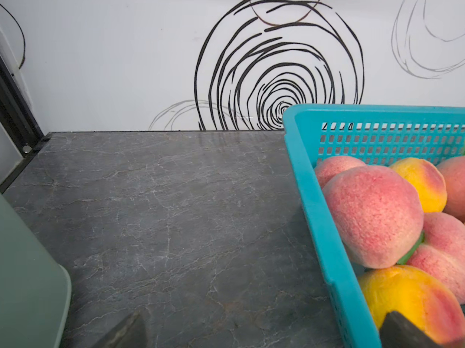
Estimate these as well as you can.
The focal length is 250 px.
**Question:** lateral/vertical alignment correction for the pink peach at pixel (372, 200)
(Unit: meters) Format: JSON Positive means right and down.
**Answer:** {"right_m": 0.075, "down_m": -0.001}

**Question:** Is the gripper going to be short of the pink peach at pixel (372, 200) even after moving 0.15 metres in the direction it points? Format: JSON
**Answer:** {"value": false}

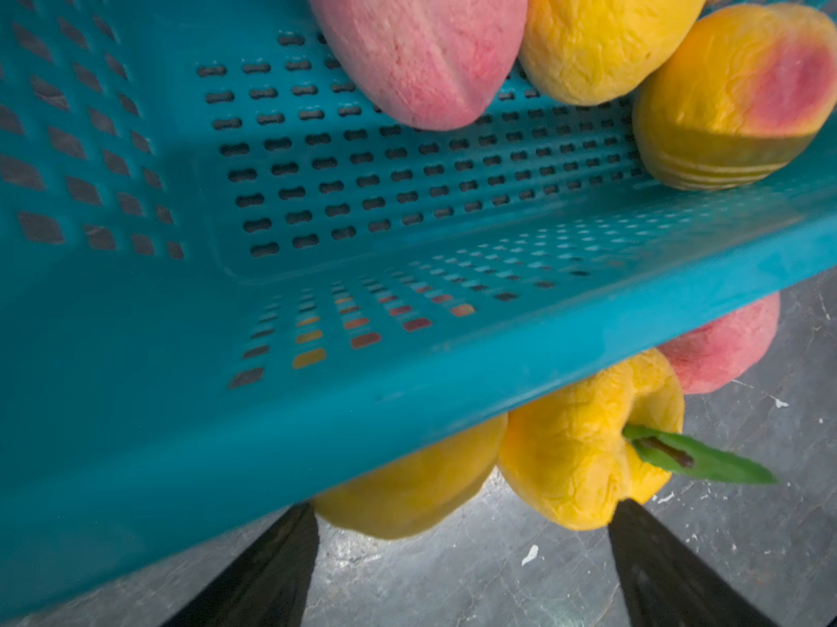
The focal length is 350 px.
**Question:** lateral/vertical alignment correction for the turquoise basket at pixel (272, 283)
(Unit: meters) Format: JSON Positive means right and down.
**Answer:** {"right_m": -0.072, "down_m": -0.038}

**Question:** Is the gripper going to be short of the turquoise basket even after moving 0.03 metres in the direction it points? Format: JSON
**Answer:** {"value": true}

